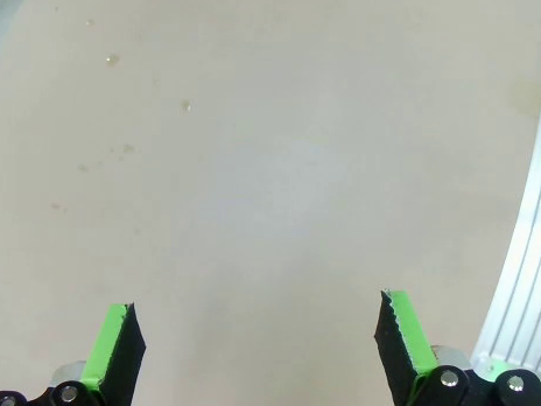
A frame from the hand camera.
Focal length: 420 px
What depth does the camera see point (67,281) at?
Point (67,281) sits about 38.4 centimeters away.
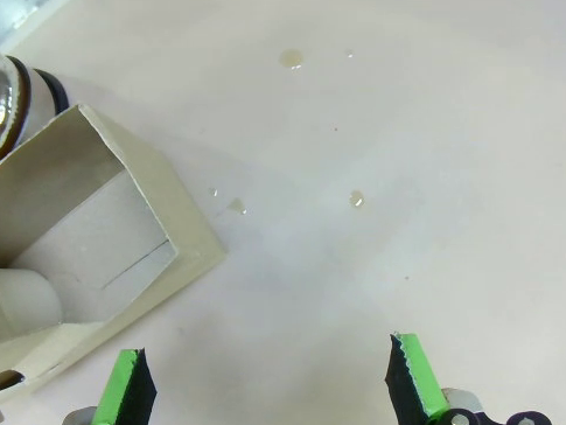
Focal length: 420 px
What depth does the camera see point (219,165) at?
Point (219,165) sits about 25.1 centimeters away.
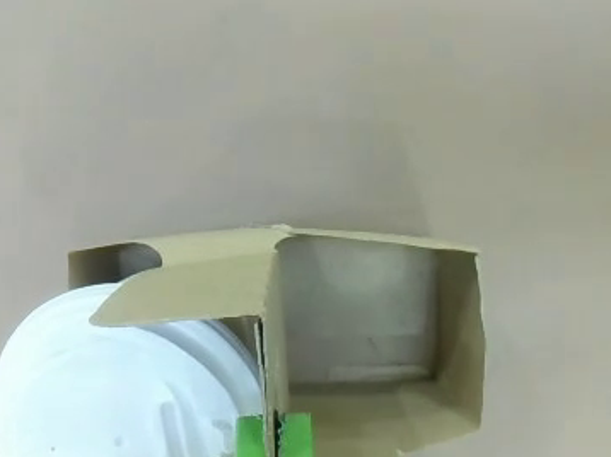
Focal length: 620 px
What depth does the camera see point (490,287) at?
Point (490,287) sits about 34.7 centimeters away.
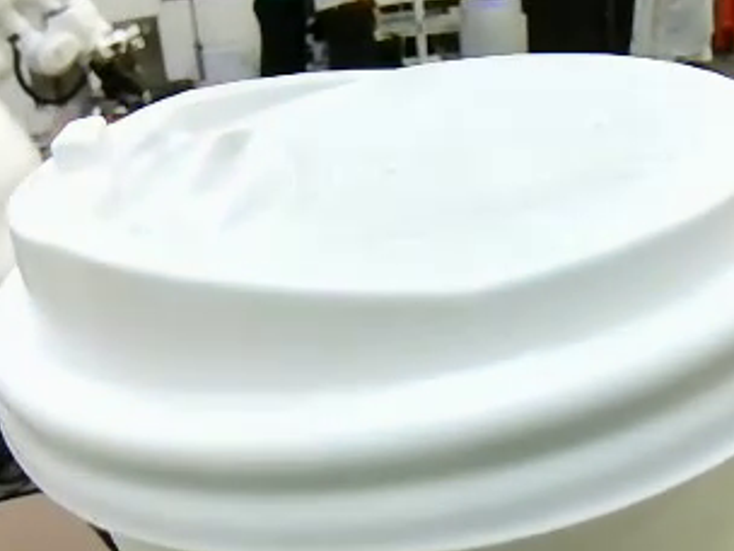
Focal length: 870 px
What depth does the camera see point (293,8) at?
Point (293,8) sits about 462.6 centimeters away.
